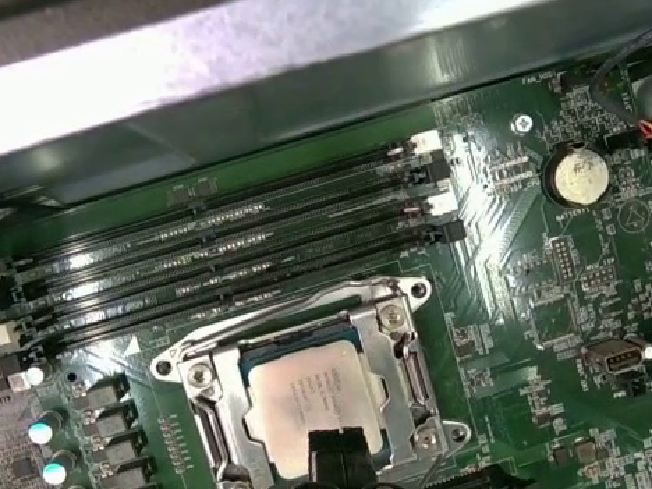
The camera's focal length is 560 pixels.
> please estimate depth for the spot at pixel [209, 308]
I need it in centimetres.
19.3 centimetres
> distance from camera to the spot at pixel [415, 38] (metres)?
0.046 metres
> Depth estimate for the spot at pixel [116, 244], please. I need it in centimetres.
18.7 centimetres
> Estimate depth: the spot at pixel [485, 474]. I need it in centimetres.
20.5 centimetres
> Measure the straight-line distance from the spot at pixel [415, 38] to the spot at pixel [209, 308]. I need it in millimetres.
159 millimetres
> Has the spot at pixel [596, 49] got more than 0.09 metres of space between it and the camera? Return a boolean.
True
